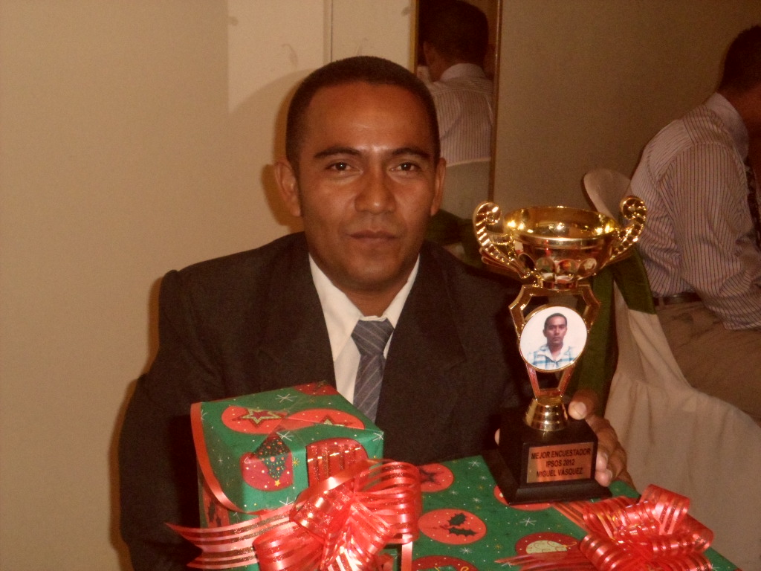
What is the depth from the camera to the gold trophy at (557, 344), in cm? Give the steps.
Opposite edges: (559, 206), (571, 501)
Physical span across the line of sight ≈ 22.7 cm
Span in pixels = sqrt((571 - 559)^2 + (501 - 206)^2) = 295 px
Focal length ≈ 1100 px
Depth = focal length * physical span / span in pixels = 1100 * 22.7 / 295 = 84.6 cm
